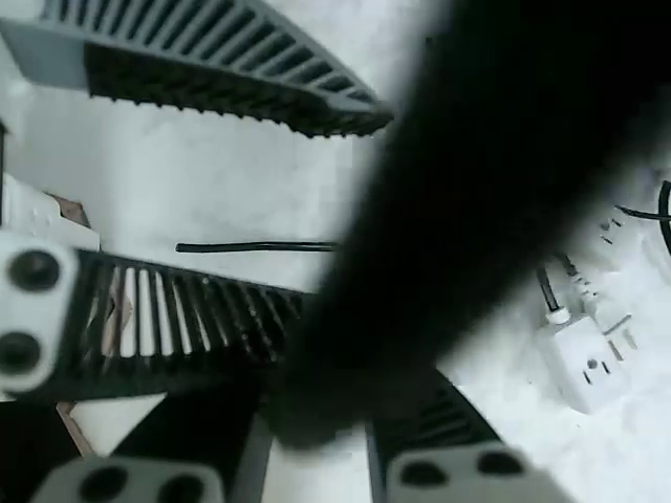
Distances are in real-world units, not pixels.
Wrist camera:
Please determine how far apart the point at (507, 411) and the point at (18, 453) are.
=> roughly 25.6 centimetres
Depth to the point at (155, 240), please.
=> roughly 25.5 centimetres
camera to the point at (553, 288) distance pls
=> roughly 27.4 centimetres
